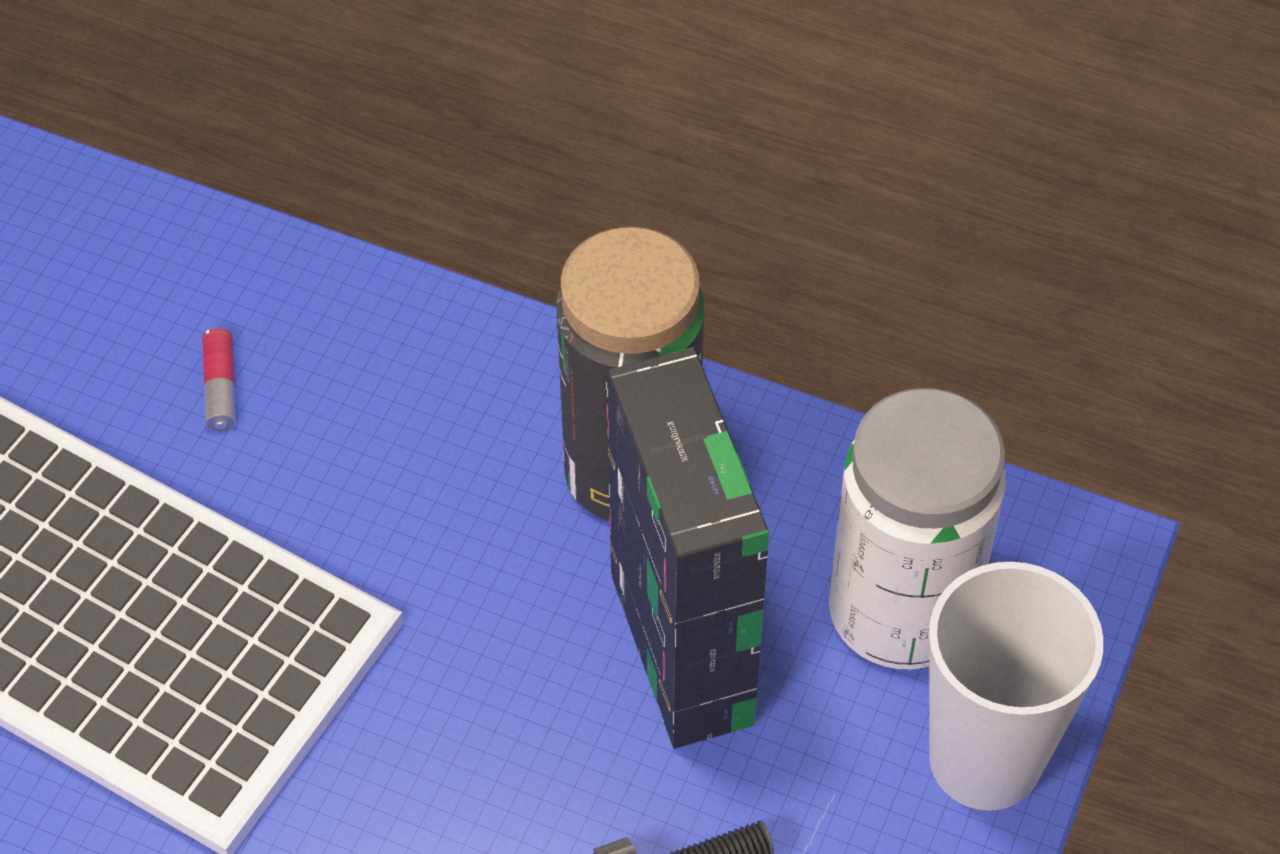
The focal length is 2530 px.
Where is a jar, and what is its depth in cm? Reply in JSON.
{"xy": [912, 519], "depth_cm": 99.7}
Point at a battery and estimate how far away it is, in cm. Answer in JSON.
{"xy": [218, 380], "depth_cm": 116.7}
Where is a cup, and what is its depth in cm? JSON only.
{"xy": [1011, 662], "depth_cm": 105.2}
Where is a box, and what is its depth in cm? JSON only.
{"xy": [685, 545], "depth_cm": 94.6}
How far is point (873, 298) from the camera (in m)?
2.049
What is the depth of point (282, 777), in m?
1.062
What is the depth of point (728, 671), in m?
1.034
